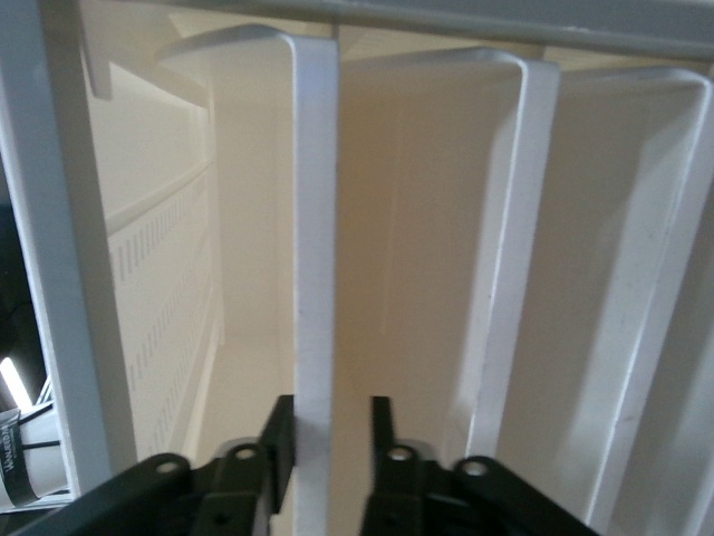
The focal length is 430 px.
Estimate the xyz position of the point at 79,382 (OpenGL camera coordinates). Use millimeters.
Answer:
(-78, -30, -119)

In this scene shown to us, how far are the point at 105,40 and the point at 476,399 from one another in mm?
165

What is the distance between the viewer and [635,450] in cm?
24.5

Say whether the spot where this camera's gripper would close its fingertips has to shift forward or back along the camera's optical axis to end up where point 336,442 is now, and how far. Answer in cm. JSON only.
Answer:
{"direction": "forward", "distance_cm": 9.4}

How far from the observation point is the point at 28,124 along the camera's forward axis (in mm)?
98

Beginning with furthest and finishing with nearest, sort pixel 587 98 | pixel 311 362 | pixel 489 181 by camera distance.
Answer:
1. pixel 587 98
2. pixel 489 181
3. pixel 311 362

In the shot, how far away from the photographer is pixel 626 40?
123 millimetres

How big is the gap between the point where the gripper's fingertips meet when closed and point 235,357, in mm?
339

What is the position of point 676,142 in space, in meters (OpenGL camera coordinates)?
(0.113, 0.047, -0.154)

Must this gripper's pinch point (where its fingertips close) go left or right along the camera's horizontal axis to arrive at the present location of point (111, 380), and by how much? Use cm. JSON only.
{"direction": "left", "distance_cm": 6.4}

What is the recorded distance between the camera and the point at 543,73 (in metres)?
0.12

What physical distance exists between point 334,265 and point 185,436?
207 millimetres

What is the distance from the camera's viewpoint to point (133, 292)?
16.9 centimetres

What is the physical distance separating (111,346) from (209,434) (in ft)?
0.77

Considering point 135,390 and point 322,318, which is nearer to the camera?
point 322,318

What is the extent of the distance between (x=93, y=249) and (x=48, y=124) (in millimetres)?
33

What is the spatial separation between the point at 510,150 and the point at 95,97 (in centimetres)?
12.6

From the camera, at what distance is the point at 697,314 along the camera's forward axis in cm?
21.2

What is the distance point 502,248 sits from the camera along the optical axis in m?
0.14

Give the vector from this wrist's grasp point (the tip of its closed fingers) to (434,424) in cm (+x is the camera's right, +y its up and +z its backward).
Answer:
(4.4, -0.6, -3.1)

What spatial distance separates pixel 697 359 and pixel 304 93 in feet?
0.75

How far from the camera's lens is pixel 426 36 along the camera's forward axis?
0.12 metres

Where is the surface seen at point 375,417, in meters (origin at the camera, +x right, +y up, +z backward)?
(0.005, -0.048, -0.144)

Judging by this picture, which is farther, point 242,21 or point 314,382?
point 314,382

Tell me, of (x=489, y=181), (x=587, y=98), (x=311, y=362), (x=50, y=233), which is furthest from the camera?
(x=587, y=98)

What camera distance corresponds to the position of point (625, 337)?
0.577 ft
